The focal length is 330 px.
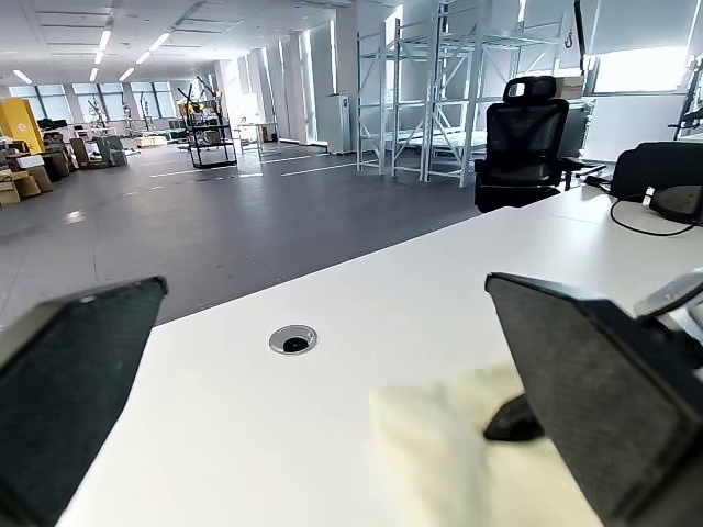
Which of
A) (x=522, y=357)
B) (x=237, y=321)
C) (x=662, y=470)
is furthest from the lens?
(x=237, y=321)

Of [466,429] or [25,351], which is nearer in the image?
[25,351]

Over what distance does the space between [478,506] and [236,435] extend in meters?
0.205

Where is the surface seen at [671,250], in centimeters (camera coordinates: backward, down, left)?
(-63.8, -5.3, -62.0)

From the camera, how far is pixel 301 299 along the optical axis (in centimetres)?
52.3

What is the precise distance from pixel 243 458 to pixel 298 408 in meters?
0.065

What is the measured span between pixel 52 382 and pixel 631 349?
92 millimetres

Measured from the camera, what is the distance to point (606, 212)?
2.923ft

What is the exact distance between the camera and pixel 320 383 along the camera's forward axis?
358mm

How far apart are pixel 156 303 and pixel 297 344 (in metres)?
0.338

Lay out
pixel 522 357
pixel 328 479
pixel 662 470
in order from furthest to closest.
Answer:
pixel 328 479
pixel 522 357
pixel 662 470

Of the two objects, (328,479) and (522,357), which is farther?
(328,479)

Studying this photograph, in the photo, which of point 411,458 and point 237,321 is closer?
point 411,458

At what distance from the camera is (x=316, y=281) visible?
1.894 feet

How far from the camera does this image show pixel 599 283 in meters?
0.535

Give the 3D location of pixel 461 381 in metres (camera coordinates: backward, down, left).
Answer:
(-0.352, 0.109, -0.118)

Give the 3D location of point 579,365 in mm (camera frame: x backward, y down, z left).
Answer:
(-60, 16, -41)

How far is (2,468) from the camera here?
0.045 m

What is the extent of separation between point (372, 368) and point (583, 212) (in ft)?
2.787

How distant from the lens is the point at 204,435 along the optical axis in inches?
11.91

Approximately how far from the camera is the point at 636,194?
0.966m

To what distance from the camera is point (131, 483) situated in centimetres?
26.3

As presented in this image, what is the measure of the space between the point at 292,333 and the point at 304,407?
0.131 meters
